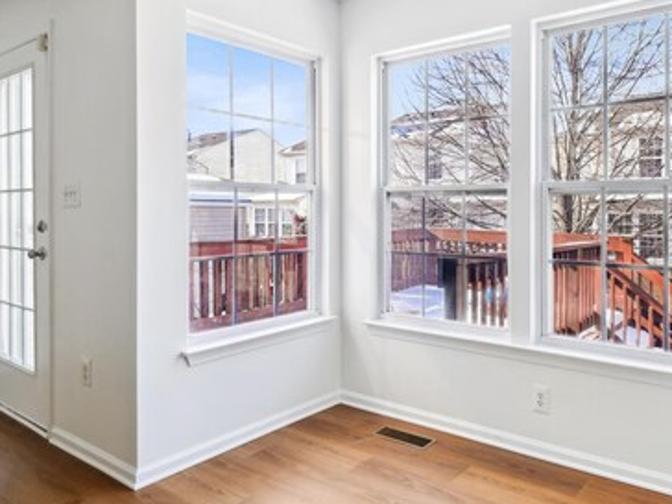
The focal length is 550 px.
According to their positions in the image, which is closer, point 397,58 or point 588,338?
point 588,338

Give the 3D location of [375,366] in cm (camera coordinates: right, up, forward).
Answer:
(26, -68, 340)

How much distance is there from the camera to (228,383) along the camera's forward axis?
3003 mm

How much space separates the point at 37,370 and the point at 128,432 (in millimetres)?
946

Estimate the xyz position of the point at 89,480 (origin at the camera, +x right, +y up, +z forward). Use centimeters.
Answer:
(-106, -100, 276)

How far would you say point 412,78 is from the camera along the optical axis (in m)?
3.20

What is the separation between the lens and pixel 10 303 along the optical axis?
3.72 m

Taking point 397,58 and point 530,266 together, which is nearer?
point 530,266

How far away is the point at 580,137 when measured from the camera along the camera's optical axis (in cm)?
250

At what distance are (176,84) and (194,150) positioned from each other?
1.12ft

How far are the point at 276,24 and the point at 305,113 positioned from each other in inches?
21.4

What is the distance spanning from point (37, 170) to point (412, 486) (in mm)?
2530

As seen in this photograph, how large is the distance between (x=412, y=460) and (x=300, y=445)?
1.99 ft

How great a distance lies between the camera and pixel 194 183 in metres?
2.88

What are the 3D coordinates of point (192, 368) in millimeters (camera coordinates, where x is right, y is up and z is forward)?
(-662, -548, 2859)

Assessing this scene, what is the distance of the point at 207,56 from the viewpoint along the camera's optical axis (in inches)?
115

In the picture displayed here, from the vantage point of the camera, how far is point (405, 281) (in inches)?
132

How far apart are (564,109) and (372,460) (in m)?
1.96

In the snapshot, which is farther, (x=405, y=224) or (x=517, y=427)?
(x=405, y=224)

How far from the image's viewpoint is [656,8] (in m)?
2.19

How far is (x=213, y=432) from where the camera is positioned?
295cm
